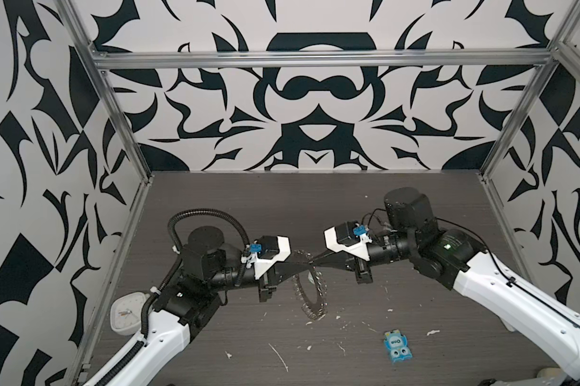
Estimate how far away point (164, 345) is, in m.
0.510
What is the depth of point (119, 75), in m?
1.005
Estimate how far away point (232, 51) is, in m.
0.940
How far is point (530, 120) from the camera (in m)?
1.060
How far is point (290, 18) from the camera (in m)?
0.885
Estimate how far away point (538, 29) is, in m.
0.912
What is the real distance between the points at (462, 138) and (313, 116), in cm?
49.8
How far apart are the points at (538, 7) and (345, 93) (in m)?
0.503
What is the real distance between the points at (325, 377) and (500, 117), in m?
0.922
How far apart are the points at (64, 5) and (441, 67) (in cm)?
94.5
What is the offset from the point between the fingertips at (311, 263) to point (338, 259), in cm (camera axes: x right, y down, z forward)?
4.5, -1.2, -4.1
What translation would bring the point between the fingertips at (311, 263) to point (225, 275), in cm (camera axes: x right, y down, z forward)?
-14.8, 1.5, -4.4
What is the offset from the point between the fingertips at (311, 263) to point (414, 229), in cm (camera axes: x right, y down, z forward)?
16.1, -6.6, -9.0
